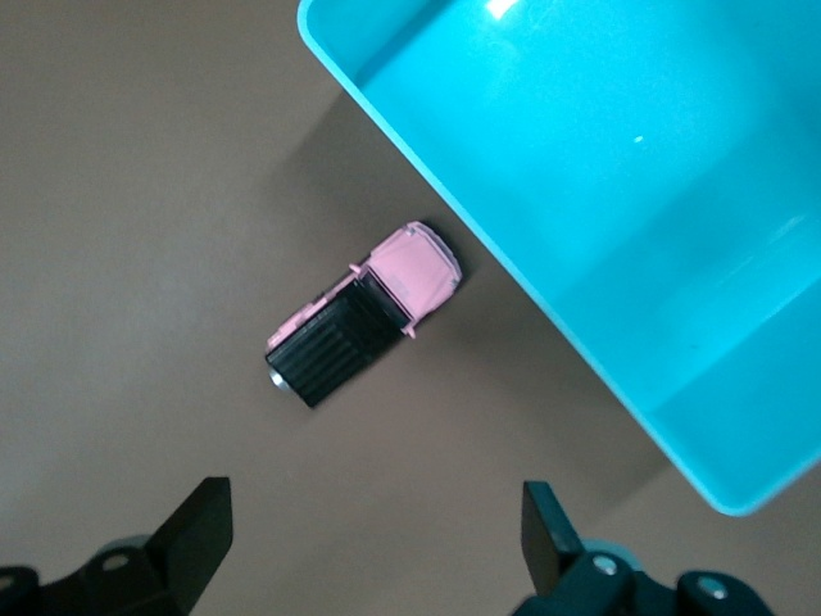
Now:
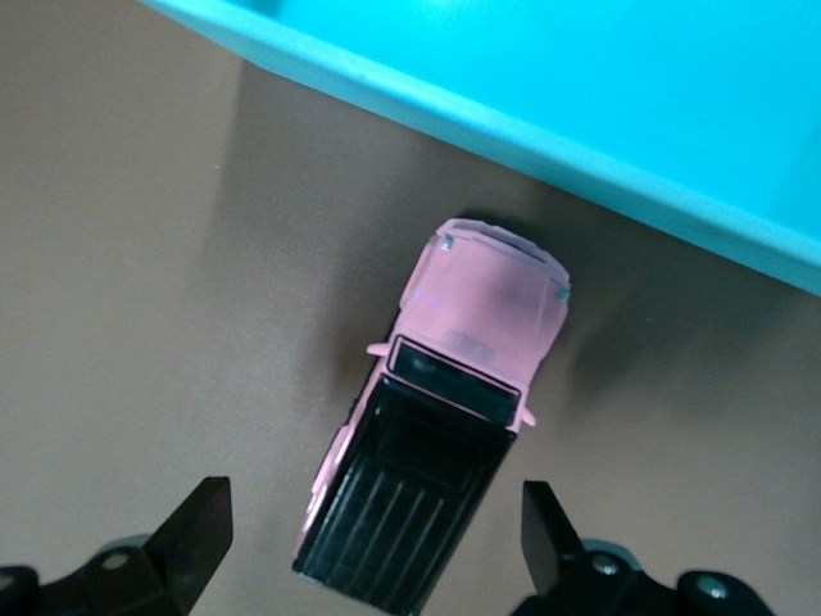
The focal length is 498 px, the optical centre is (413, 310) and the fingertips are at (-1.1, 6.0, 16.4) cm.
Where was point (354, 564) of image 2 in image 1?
[299, 366]
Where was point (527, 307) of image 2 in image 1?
[434, 281]
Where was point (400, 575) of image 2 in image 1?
[319, 381]
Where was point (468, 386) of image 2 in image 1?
[391, 304]
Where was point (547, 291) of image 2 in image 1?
[446, 278]
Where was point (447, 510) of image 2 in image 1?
[356, 356]
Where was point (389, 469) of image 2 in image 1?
[338, 324]
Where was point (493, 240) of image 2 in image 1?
[433, 242]
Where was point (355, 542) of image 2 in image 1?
[304, 355]
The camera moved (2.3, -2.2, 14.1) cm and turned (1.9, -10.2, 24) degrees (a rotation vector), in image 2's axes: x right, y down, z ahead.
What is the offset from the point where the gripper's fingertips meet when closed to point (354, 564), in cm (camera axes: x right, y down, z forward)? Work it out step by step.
In image 1: (299, 366)
Lens distortion: small
With the camera's turn undone = (299, 366) rotated by (-1.9, 10.2, -24) degrees = (422, 404)
Parallax in y = 404 − 564 = -160 px
Pixels from centre = 404 − 310 = 94 px
Depth = (focal length × move down − pixels from centre × move ahead) / parallax = (498 × (-2.2) − 94 × 14.1) / (-160) = (-1095.6 − 1325.4) / (-160) = -2421 / (-160) = 15.1 cm
Right of the camera = (x − centre x) × depth / focal length = (354 − 413) × 15.1 / 498 = -1.8 cm
Down from the camera = (y − centre y) × depth / focal length = (564 − 310) × 15.1 / 498 = 7.7 cm
Offset = (right, down, depth) − fingertips = (-1.8, 7.7, 15.1) − (-1.1, 6.0, 16.4) = (-0.7, 1.7, -1.3) cm
Between the fingers? maybe
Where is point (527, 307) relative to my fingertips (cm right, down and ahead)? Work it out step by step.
In image 1: (434, 281)
Lens distortion: small
With the camera's turn undone = (434, 281) rotated by (-1.9, 10.2, -24) degrees = (511, 272)
Parallax in y = 272 − 307 = -35 px
Pixels from centre = 272 − 310 = -38 px
Depth = (focal length × move down − pixels from centre × move ahead) / parallax = (498 × (-2.2) − (-38) × 14.1) / (-35) = (-1095.6 − (-535.8)) / (-35) = -559.8 / (-35) = 16.0 cm
Right of the camera = (x − centre x) × depth / focal length = (527 − 413) × 16.0 / 498 = 3.7 cm
Down from the camera = (y − centre y) × depth / focal length = (307 − 310) × 16.0 / 498 = -0.1 cm
Offset = (right, down, depth) − fingertips = (3.7, -0.1, 16.0) − (-1.1, 6.0, 16.4) = (4.8, -6.1, -0.4) cm
Between the fingers? no
